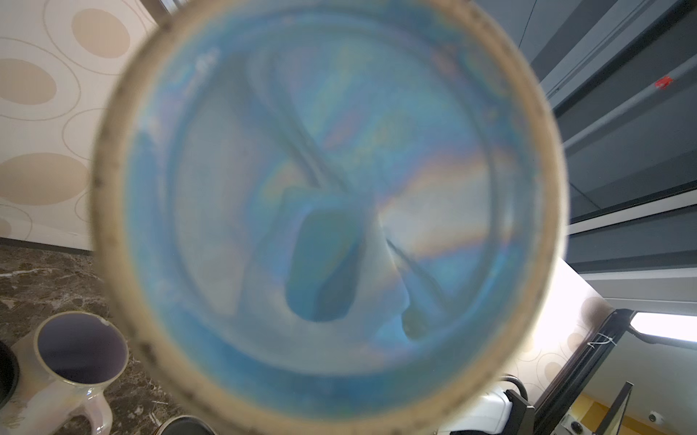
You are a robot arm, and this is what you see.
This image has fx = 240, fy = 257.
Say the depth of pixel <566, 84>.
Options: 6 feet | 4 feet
6 feet
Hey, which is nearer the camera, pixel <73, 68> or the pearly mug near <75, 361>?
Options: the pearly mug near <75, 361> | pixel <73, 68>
the pearly mug near <75, 361>
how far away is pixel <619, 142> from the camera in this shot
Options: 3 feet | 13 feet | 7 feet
7 feet
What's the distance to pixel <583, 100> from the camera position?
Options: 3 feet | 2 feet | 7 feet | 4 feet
7 feet
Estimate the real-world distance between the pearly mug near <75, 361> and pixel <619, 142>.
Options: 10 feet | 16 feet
10 feet
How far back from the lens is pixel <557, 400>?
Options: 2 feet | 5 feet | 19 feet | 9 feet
2 feet
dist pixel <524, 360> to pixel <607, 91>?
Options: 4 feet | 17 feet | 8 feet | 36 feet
8 feet
